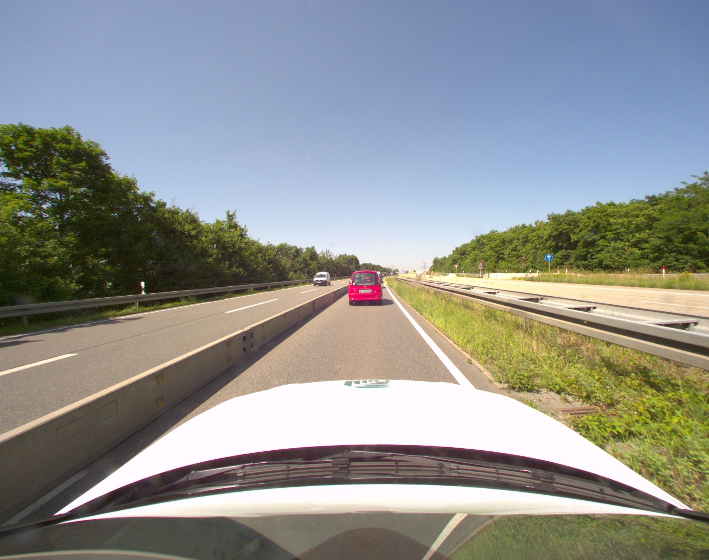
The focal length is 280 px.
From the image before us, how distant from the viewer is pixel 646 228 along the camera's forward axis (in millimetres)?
32721

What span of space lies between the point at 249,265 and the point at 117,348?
23.5 meters

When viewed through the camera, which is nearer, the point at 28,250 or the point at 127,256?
the point at 28,250

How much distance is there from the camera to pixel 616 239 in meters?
34.8

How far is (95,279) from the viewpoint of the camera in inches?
542

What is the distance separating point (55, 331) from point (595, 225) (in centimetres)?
4909

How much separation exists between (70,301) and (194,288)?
987 centimetres

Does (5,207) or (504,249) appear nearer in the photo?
(5,207)

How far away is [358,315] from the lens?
33.9 feet

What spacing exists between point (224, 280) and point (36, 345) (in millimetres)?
17191

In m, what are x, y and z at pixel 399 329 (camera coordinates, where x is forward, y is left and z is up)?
(7.53, -1.21, -1.31)

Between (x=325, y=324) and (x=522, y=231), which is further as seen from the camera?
(x=522, y=231)

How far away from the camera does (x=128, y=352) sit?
5.81 meters

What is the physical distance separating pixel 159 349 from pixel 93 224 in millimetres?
12760

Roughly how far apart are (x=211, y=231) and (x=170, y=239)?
4.73m

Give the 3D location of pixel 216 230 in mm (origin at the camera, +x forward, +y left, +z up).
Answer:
(24544, 11820, 4213)

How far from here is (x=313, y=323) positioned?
8.71m

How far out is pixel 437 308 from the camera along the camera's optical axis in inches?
359

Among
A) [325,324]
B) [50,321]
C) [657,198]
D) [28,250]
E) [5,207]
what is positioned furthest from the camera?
[657,198]

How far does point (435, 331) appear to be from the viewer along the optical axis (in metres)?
7.18

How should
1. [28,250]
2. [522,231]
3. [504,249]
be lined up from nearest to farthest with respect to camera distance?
[28,250], [522,231], [504,249]

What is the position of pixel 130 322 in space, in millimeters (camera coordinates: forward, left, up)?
(9847, 7581, -1403)

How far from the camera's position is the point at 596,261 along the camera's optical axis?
35.4 metres
